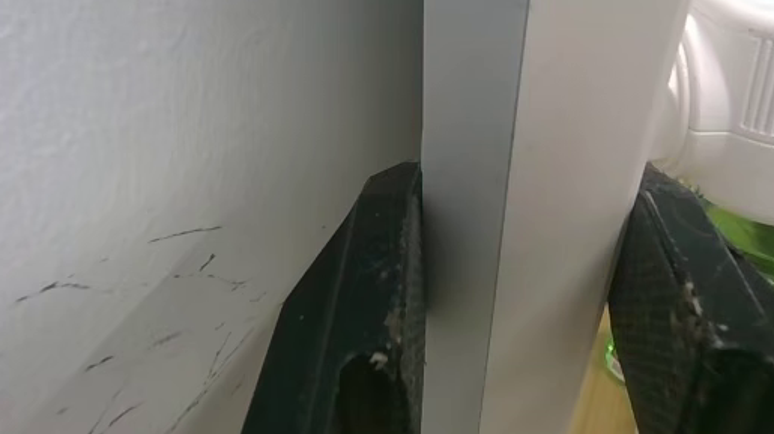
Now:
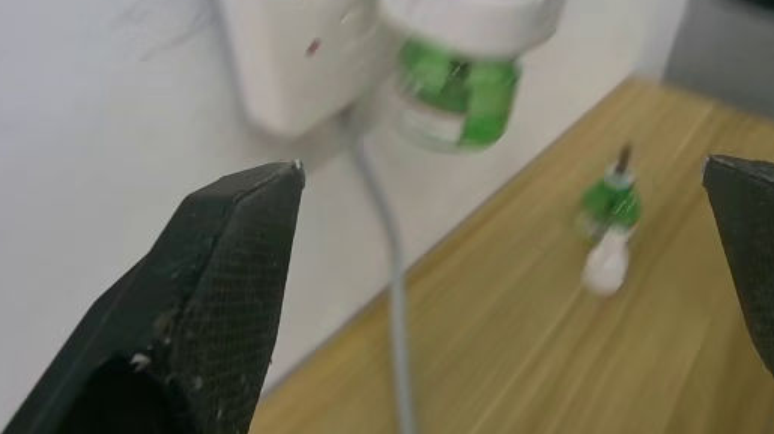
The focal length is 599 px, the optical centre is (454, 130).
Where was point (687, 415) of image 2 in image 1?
out of view
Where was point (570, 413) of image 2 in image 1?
out of view
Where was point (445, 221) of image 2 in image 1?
hidden
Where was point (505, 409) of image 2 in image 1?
out of view
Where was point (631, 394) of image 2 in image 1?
out of view
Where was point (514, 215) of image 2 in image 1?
hidden
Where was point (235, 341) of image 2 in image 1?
on the gripper
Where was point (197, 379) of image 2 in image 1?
on the gripper
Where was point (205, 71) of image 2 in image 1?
hidden
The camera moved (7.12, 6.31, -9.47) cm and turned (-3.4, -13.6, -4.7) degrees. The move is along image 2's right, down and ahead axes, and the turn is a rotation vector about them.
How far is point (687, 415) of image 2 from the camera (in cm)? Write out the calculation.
In image 1: out of view, so can't triangulate
Estimated depth ≈ 31.6 cm
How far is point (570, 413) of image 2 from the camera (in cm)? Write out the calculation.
In image 1: out of view, so can't triangulate
Estimated depth ≈ 31.1 cm
